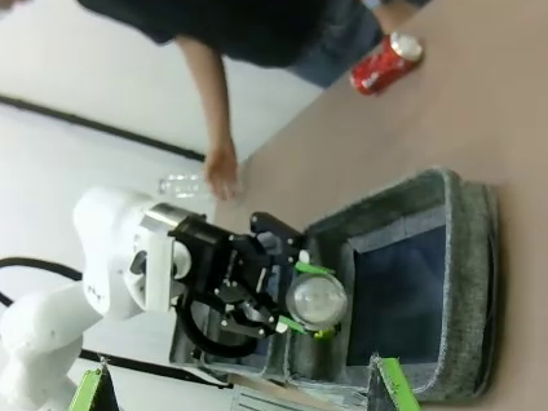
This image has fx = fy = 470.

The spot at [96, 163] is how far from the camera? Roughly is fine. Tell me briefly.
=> Roughly 68 in.
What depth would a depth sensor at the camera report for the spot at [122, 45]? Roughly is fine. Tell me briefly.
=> 60 in from the camera.
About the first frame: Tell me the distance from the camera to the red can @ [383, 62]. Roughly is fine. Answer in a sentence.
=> Its depth is about 27 in.
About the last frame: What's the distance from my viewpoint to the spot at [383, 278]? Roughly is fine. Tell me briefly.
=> Around 23 in.
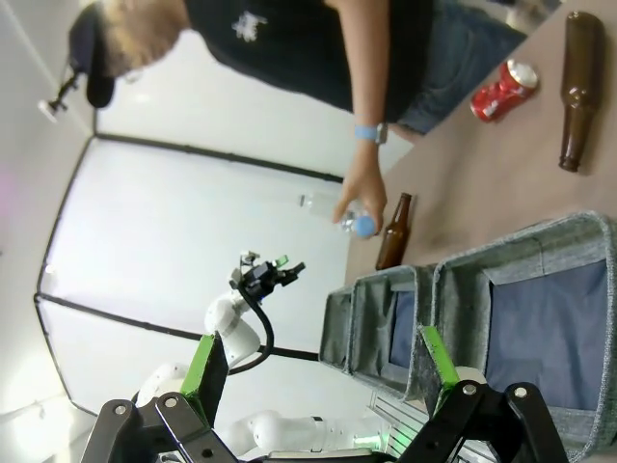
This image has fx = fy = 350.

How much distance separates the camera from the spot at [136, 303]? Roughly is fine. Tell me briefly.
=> Close to 57 in.
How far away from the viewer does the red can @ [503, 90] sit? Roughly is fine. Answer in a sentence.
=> I'd say 17 in.
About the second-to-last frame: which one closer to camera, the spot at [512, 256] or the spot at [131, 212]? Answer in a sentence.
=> The closer one is the spot at [512, 256].
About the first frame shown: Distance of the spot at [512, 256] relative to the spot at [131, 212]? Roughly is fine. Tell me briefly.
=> Around 17 in.
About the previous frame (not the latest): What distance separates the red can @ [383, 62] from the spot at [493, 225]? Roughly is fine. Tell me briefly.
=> ~13 in
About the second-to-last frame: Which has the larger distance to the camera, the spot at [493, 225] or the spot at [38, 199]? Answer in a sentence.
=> The spot at [38, 199] is the farther one.
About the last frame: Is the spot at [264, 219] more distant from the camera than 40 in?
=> Yes.
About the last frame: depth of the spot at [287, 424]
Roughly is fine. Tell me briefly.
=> Looks like 36 in.
